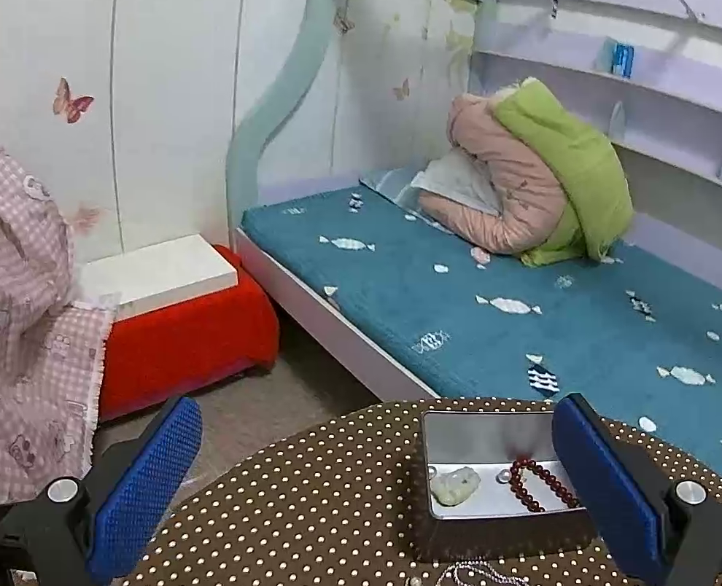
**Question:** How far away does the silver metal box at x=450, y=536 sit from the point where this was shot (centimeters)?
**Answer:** 25.3 cm.

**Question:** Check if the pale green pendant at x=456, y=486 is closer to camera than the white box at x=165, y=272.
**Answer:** Yep.

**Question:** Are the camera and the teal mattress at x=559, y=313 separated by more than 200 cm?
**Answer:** Nope.

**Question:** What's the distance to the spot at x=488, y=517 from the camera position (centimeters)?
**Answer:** 24.1 cm.

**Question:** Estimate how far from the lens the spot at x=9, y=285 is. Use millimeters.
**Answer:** 651 mm.

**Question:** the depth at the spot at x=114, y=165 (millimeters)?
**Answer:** 1142 mm.

